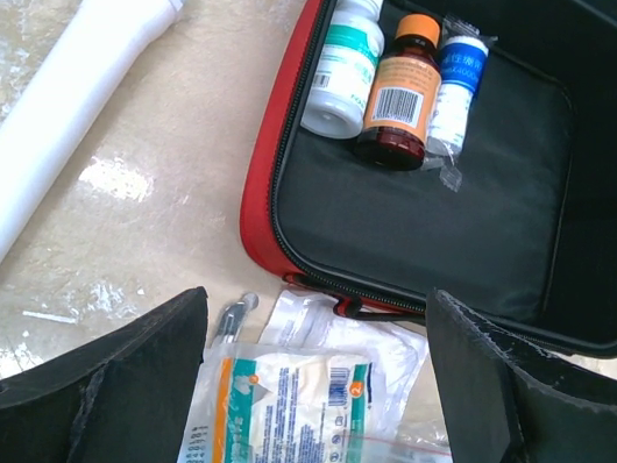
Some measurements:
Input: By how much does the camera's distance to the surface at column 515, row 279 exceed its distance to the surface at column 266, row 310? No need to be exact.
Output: 5 centimetres
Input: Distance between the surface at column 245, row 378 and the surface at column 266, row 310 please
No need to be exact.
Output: 4 centimetres
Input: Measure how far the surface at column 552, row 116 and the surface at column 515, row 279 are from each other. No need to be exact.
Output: 14 centimetres
